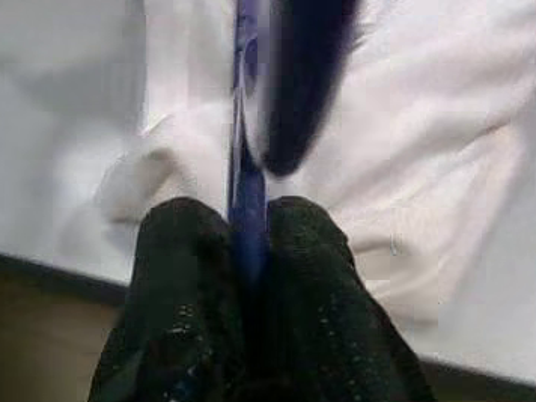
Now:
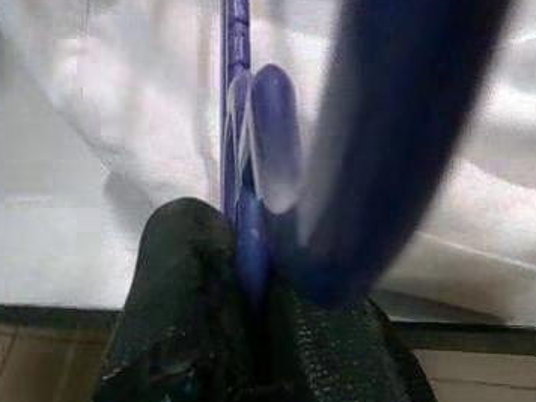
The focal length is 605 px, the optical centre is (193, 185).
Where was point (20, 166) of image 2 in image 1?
out of view
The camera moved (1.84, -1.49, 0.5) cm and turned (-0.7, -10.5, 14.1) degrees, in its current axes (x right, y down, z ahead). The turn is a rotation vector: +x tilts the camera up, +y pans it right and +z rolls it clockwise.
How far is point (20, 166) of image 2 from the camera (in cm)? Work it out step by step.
Same point in image 1: out of view, so can't triangulate
Estimated depth: about 25.0 cm
